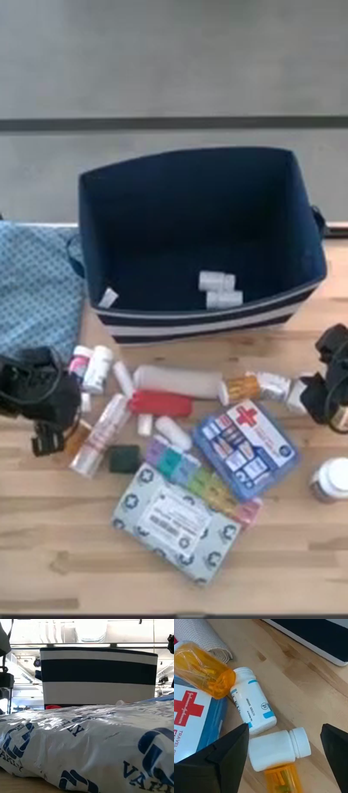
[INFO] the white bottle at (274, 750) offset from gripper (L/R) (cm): 1.0 left
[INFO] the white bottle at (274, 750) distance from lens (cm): 18.4
